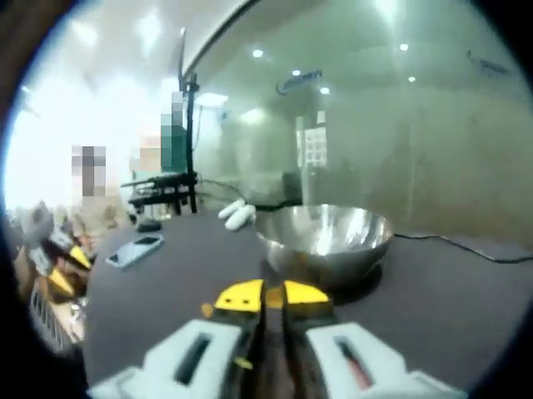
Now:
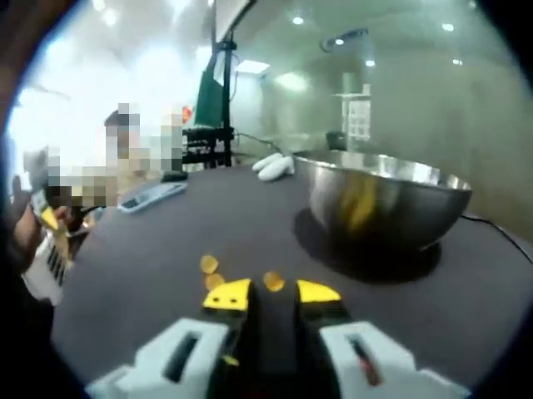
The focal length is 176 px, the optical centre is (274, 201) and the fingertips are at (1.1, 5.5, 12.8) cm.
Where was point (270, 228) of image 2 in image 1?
[243, 276]
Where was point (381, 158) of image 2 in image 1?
[324, 208]
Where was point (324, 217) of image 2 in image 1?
[280, 267]
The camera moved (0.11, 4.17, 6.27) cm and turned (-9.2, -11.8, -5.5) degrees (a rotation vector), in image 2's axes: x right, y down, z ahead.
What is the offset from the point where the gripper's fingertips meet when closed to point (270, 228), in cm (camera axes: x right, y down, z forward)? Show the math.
Match in image 1: (243, 276)
Lens distortion: too large to triangulate
Depth by eye ~ 21.8 cm
Right of the camera = (x - centre x) * depth / focal length = (270 - 274) * 21.8 / 176 = -0.5 cm
Down from the camera = (y - centre y) * depth / focal length = (228 - 201) * 21.8 / 176 = 3.3 cm
From the fingertips = (right, down, depth) - fingertips = (-0.5, 3.3, 21.8) - (1.1, 5.5, 12.8) = (-1.6, -2.2, 9.0) cm
Between the fingers? no
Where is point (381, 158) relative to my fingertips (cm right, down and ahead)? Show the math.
Match in image 1: (324, 208)
Lens distortion: too large to triangulate
Depth by eye ~ 22.6 cm
Right of the camera ~ 16.4 cm
Down from the camera ~ -6.6 cm
From the fingertips = (right, down, depth) - fingertips = (16.4, -6.6, 22.6) - (1.1, 5.5, 12.8) = (15.3, -12.1, 9.8) cm
Between the fingers? no
